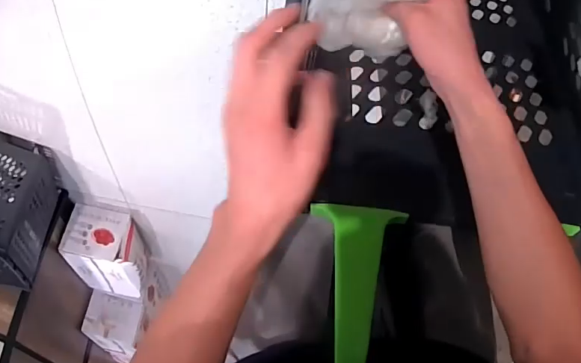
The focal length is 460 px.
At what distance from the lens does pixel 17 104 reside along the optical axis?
1.442 metres

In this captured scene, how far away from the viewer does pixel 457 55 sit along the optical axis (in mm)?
342

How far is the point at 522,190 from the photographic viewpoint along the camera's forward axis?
0.340 m

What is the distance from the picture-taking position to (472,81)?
0.343 meters

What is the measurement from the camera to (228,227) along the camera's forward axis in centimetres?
32.0

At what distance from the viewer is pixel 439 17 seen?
34.3 centimetres

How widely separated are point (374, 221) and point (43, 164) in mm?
1570

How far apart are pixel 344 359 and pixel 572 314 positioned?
208 mm

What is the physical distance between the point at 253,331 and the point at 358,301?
141mm

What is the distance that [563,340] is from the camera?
30.5 centimetres

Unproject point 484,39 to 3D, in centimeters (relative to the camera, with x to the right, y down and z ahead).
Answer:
(28.2, -20.3, 60.5)

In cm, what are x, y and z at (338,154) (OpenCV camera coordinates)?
(5.3, -3.0, 50.9)

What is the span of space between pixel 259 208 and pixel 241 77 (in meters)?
0.086

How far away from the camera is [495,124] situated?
34.0cm

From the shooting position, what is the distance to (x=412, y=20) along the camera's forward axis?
35.4 centimetres

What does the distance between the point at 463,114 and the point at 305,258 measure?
0.266 m

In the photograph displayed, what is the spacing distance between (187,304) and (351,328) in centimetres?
16.6

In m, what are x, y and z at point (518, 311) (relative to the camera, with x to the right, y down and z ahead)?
(0.182, 0.111, 0.333)
